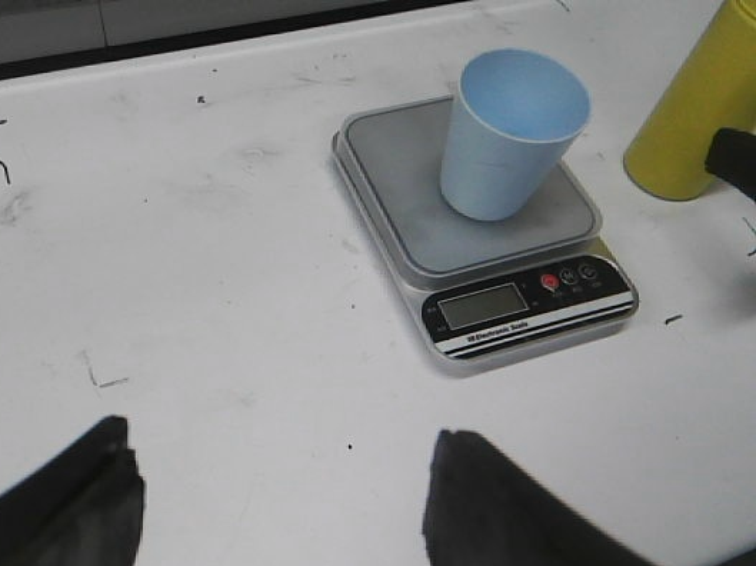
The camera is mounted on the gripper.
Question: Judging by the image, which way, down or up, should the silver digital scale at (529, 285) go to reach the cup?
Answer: Up

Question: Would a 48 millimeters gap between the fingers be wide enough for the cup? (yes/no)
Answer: No

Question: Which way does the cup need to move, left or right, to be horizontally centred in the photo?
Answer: Left

